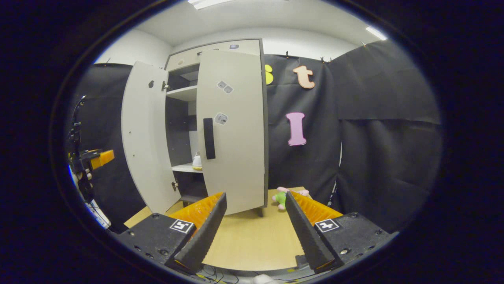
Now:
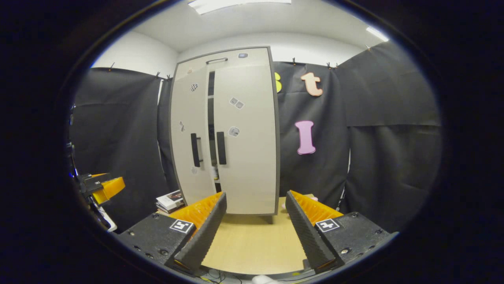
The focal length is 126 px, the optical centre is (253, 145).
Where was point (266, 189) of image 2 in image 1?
[255, 180]
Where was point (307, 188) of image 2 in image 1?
[298, 181]
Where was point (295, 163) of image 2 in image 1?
[286, 154]
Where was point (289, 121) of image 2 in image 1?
[280, 113]
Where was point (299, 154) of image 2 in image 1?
[289, 146]
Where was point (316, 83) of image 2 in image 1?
[309, 75]
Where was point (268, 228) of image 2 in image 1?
[258, 221]
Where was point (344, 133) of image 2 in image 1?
[336, 126]
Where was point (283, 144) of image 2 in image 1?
[273, 135]
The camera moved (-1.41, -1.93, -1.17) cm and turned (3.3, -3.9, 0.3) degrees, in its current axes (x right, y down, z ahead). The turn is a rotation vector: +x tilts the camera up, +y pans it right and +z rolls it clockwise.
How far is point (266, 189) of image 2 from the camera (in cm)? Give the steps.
In image 1: (255, 180)
Lens distortion: too large to triangulate
Depth by eye: about 52.8 cm
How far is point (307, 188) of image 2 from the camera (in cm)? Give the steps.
In image 1: (298, 181)
Lens distortion: too large to triangulate
Depth by eye: about 104.0 cm
